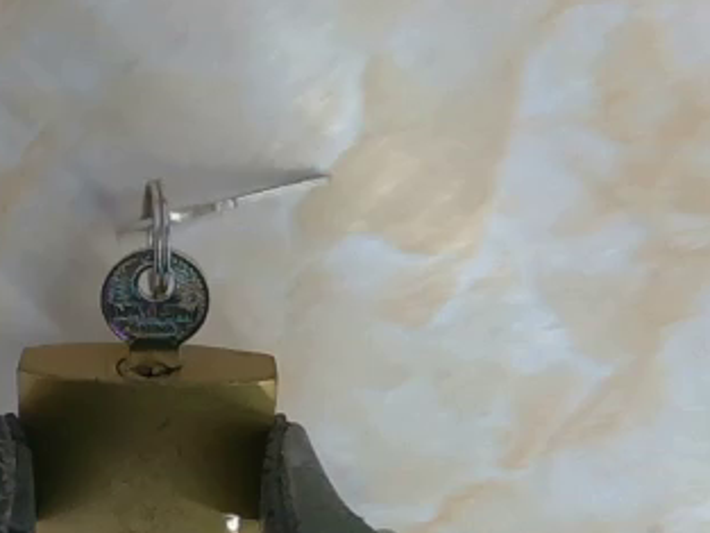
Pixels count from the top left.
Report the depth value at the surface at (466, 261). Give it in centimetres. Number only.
16.7
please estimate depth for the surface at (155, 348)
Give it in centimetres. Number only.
14.0
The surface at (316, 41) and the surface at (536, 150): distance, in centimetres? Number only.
3.9
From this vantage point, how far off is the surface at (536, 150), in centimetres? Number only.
16.4
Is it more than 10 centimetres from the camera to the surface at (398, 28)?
yes
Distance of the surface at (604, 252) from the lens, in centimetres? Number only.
17.1
